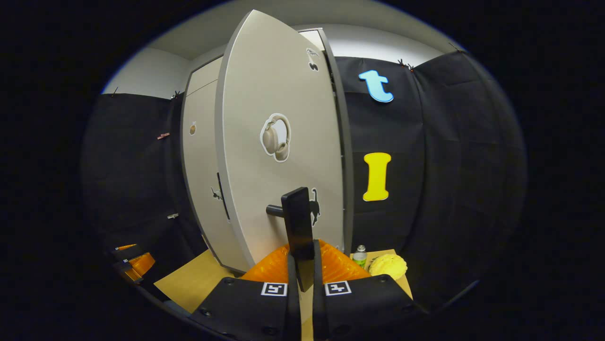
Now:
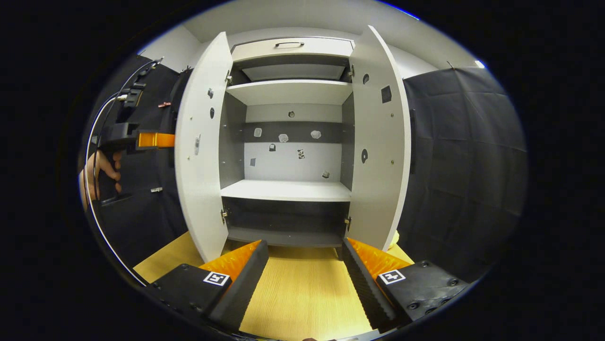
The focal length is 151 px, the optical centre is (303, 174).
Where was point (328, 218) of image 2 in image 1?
hidden
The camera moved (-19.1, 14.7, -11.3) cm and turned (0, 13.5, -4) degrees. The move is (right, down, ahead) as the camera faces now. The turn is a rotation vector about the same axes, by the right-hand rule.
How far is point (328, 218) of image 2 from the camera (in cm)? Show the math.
Match in image 1: hidden, so can't triangulate
Depth by eye ≈ 72.9 cm
